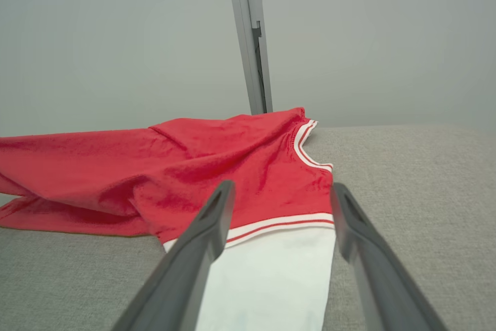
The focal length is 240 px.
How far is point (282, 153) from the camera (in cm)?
32.5
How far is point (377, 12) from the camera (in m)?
0.532
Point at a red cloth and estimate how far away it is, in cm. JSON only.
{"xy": [122, 182], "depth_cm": 21.9}
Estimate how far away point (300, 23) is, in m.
0.560
